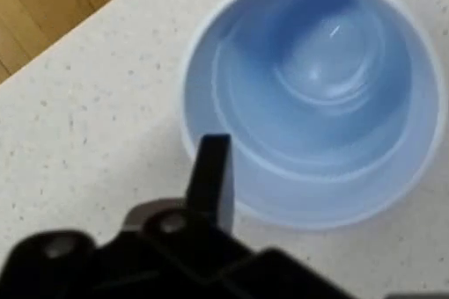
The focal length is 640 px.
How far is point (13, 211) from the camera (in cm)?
38.1
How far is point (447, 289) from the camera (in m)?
0.354
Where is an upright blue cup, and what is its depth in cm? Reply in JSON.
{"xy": [314, 101], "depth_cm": 33.7}
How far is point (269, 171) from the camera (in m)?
0.258
